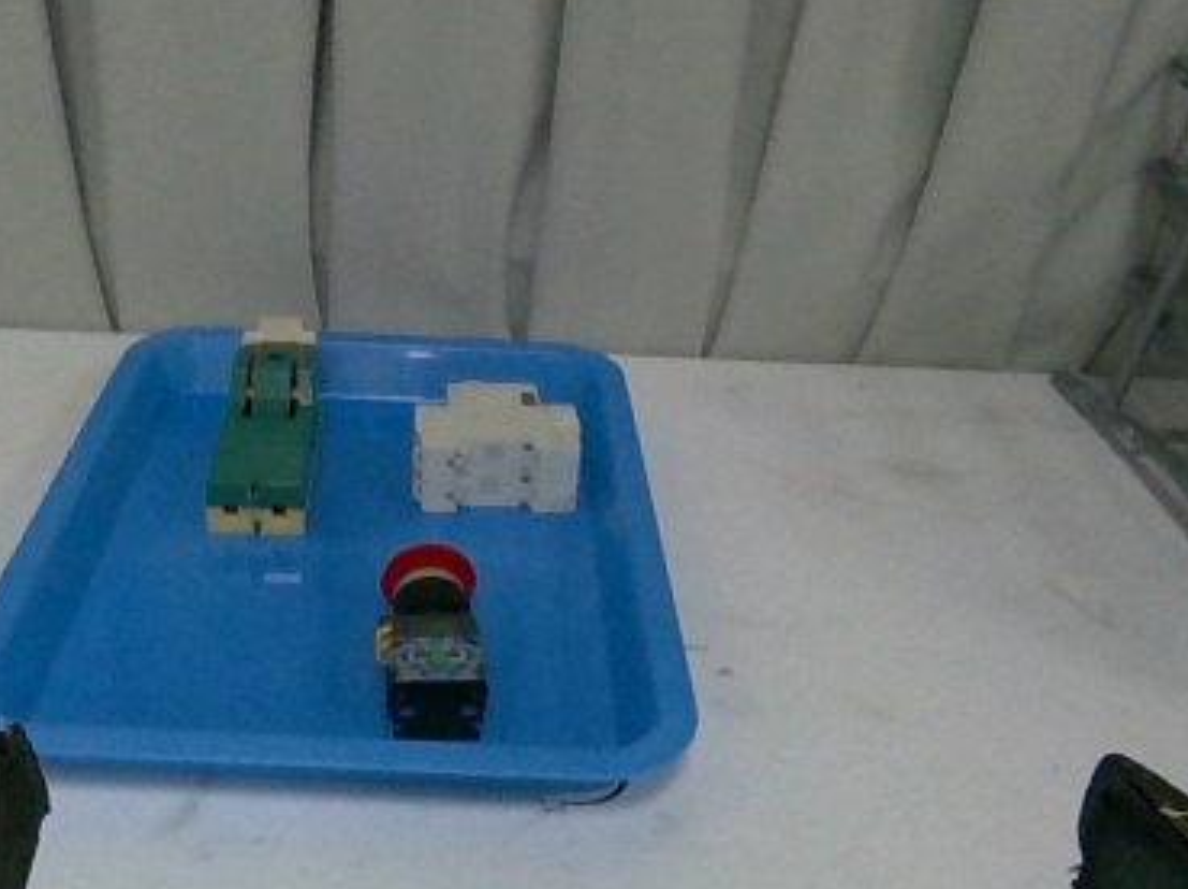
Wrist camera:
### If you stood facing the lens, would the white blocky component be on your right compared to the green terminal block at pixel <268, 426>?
no

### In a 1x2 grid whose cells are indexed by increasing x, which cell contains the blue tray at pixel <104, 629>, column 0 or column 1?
column 0

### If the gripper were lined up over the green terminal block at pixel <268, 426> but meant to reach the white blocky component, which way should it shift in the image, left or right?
right

